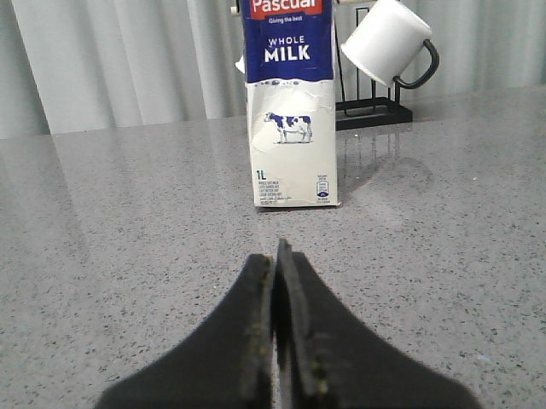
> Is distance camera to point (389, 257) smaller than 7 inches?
No.
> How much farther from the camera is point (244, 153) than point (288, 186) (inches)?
7.2 inches.
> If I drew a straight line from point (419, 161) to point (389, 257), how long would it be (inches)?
7.8 inches.
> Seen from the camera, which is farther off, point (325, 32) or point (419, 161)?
Point (419, 161).
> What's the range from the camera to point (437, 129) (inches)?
21.9 inches.
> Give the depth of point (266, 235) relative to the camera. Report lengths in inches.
13.2 inches.
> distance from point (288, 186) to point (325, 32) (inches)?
5.0 inches.
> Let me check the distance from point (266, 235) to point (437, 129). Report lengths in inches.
13.1 inches.
